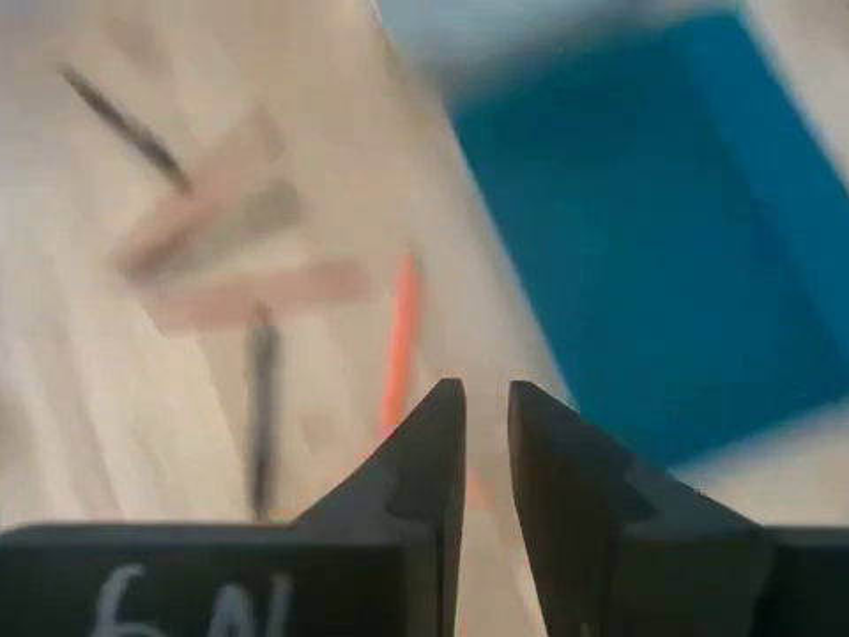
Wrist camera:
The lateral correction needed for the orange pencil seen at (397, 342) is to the left.
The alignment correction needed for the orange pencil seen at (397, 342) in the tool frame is 1in left and 4in down.
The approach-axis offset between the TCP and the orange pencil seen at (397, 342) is 10in.
